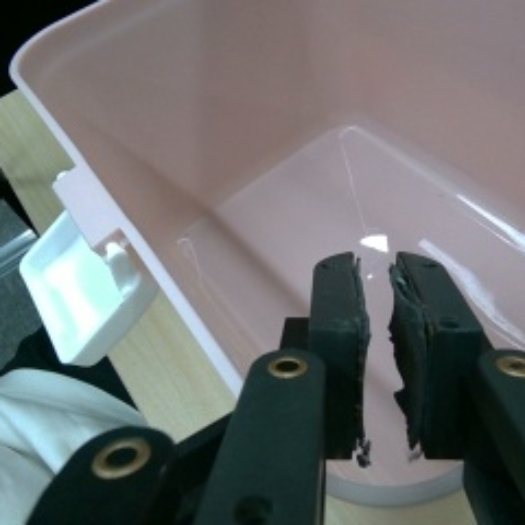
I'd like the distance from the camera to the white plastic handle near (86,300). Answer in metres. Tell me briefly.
Maybe 0.13 m.
